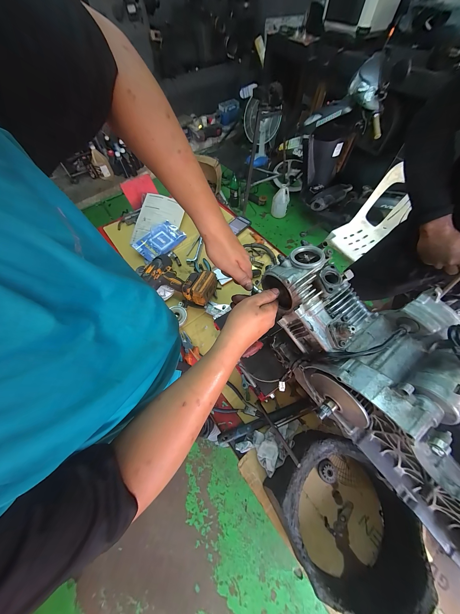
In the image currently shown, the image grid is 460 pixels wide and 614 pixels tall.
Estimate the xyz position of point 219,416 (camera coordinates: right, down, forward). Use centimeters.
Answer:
(-2.9, 31.5, 58.9)

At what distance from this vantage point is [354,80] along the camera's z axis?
1.272m

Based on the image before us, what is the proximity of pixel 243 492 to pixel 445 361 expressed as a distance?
1.144m

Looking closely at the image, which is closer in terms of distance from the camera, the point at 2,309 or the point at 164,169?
the point at 2,309

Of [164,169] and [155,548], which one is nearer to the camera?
[164,169]

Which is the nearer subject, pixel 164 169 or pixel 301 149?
pixel 164 169

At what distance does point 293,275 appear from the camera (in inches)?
13.33

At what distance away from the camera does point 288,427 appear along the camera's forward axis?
0.559 metres

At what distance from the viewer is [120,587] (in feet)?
2.868

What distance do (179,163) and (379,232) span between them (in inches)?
60.59

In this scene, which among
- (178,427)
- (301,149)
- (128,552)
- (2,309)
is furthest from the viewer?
(301,149)

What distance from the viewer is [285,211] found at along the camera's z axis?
6.600 feet

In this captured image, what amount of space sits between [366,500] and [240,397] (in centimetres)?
37.3

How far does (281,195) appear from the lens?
190.4 centimetres

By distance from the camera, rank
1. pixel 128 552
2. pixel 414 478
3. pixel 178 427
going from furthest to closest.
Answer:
1. pixel 128 552
2. pixel 414 478
3. pixel 178 427

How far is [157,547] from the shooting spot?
0.915 metres

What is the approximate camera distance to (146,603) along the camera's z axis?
2.771 ft

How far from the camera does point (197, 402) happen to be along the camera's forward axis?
0.950 ft

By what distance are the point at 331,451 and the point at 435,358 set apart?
292mm

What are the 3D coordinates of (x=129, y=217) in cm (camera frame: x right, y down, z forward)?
(-48.4, -43.0, 98.7)

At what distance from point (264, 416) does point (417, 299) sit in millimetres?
444

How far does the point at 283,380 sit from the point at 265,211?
2063mm

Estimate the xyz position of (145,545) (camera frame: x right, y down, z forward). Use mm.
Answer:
(-375, 1055, 909)
